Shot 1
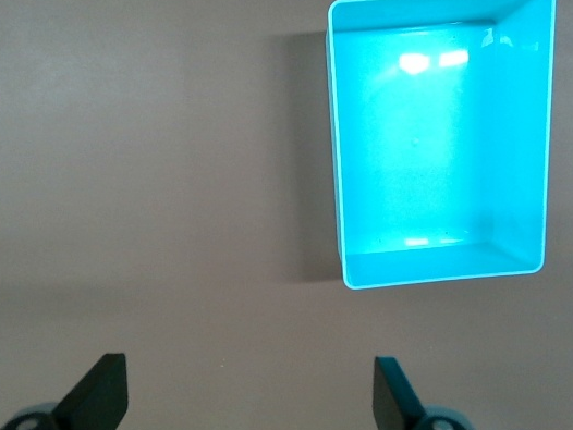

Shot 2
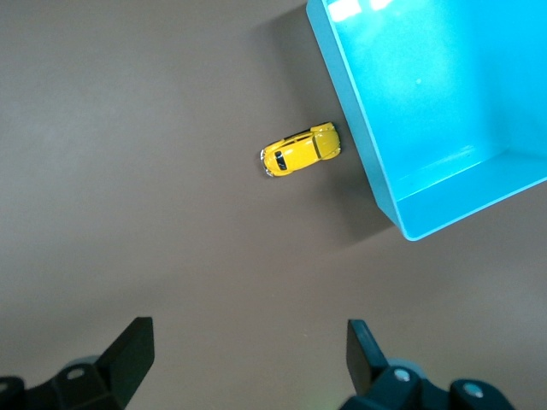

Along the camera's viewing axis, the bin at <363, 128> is 38.4 centimetres out.
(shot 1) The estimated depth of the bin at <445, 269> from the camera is 53.5 centimetres.
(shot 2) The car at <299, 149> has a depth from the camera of 43.8 centimetres.
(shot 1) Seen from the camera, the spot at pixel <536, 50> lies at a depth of 48.1 centimetres.
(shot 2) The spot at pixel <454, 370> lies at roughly 62.0 centimetres from the camera.
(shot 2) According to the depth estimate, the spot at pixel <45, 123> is 42.2 centimetres from the camera.
